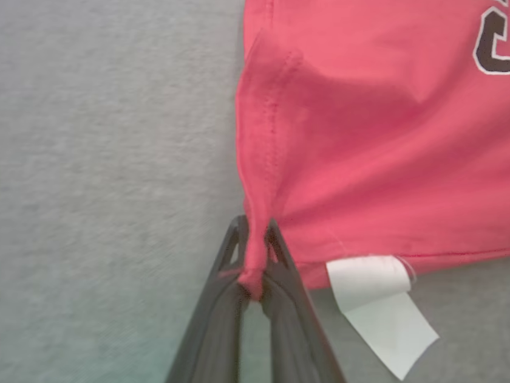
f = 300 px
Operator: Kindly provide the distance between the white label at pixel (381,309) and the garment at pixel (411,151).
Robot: 7.3 cm
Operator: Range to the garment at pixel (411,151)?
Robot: 13.9 cm
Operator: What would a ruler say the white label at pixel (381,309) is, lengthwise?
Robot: 5.2 cm
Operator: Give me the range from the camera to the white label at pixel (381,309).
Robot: 12.7 cm
